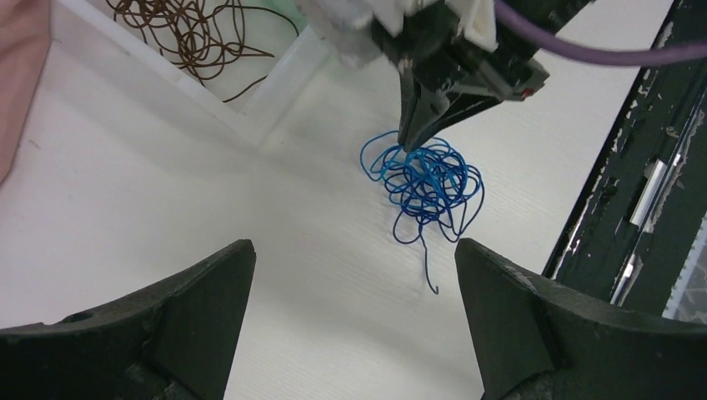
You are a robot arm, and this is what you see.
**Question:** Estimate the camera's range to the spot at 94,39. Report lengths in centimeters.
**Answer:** 30.5 centimeters

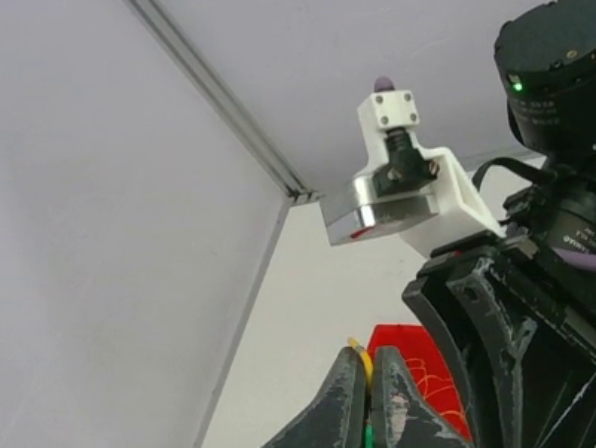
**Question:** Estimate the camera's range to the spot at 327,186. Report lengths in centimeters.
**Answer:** 116.0 centimeters

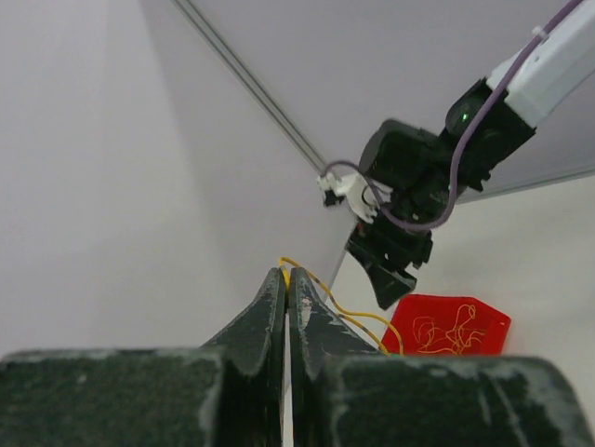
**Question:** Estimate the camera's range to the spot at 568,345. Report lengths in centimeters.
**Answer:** 58.0 centimeters

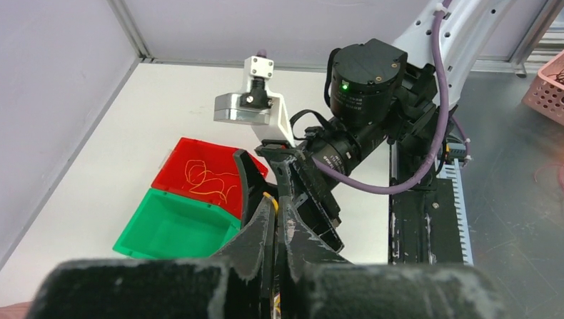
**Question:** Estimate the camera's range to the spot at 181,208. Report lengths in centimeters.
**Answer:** 55.8 centimeters

